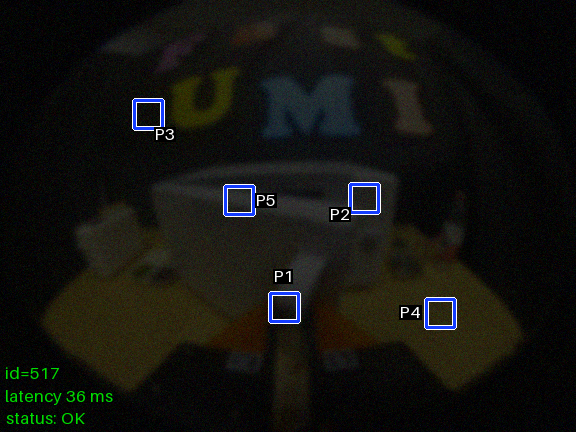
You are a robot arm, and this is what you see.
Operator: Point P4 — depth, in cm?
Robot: 22.0cm
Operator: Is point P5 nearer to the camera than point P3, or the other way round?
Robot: point P5
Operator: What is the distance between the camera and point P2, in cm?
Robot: 25.8cm
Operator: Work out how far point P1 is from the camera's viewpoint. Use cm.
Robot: 11.4cm
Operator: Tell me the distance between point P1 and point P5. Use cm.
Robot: 9.6cm
